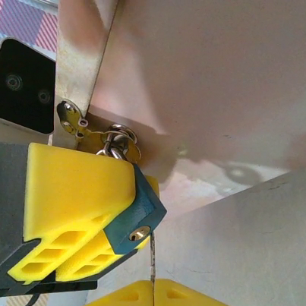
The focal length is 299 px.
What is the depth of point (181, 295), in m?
0.079
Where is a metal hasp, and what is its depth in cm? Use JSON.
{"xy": [68, 114], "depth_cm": 11.2}
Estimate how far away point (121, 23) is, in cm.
7.2
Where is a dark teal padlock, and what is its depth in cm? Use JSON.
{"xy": [144, 205], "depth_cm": 10.0}
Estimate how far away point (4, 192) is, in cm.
11.0
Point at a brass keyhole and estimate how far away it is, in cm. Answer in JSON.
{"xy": [137, 234], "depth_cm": 10.4}
